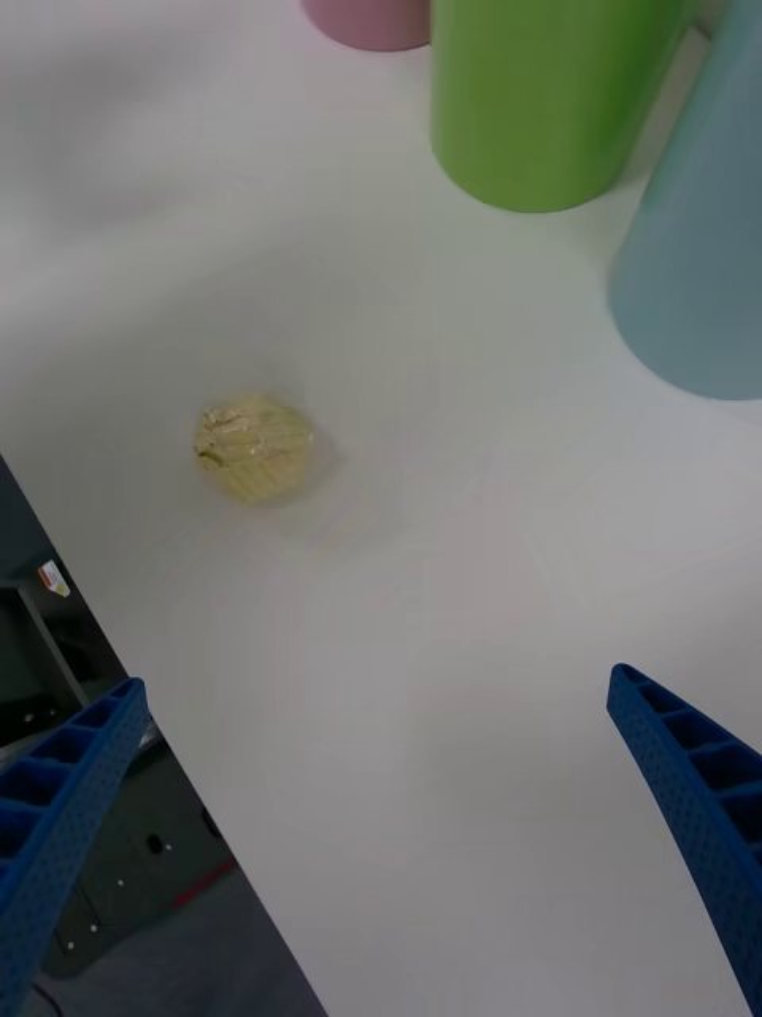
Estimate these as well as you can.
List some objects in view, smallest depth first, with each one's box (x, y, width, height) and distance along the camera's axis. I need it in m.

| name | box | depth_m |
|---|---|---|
| light blue cup | [610, 0, 152, 399] | 0.330 |
| gold foil ball | [194, 394, 119, 108] | 0.343 |
| green cup | [432, 0, 265, 211] | 0.355 |
| pink cup | [303, 0, 127, 51] | 0.460 |

